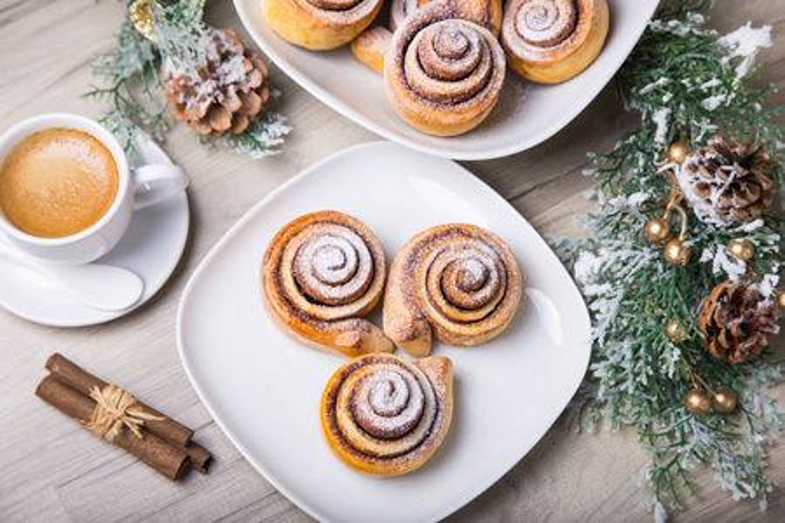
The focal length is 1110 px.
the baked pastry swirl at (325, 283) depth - 61.5 centimetres
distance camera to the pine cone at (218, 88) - 64.5 centimetres
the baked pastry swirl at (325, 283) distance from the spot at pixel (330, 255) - 1.6 centimetres
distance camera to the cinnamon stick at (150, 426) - 63.5 centimetres
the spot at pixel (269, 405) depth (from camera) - 62.9 centimetres
